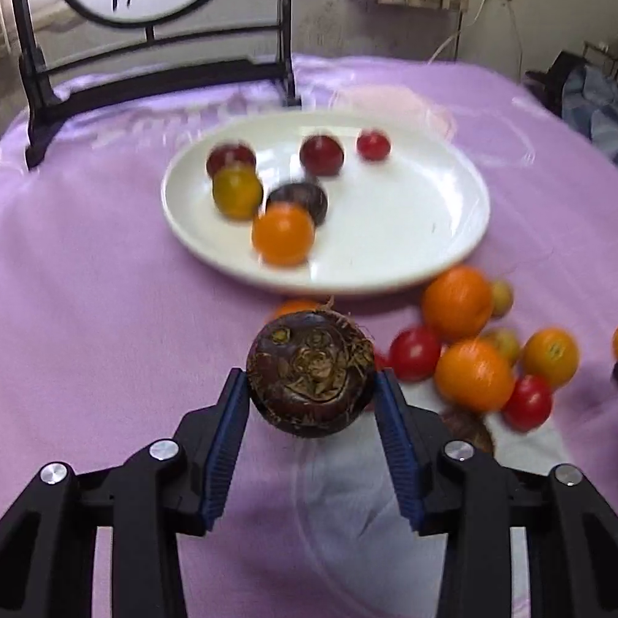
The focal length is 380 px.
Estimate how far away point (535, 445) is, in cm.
17.2
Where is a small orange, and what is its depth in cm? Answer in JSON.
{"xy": [457, 301], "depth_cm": 19.7}
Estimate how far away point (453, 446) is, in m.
0.074
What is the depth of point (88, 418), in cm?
17.6
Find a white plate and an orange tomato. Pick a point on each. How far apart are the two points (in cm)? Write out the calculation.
White plate: at (406, 216), depth ≈ 28.8 cm
Orange tomato: at (283, 235), depth ≈ 22.2 cm
Difference across the image ≈ 9.5 cm
Depth difference = 28.8 - 22.2 = 6.6 cm
Total distance = √(difference across the image² + depth difference²) = √(9.5² + 6.6²) = 11.6 cm
